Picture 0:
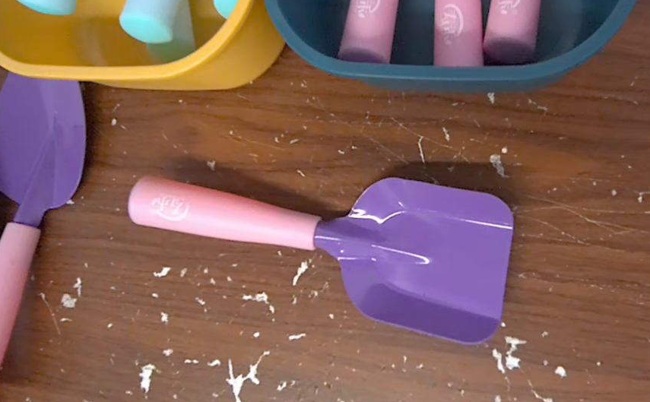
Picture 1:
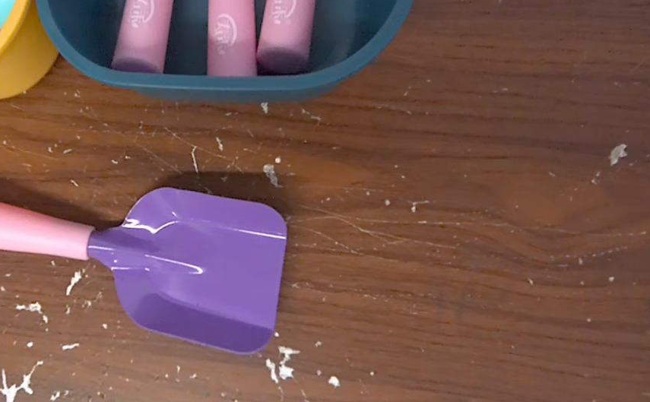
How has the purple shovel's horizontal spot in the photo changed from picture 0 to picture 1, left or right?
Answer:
left
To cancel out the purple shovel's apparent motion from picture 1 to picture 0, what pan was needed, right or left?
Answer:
right
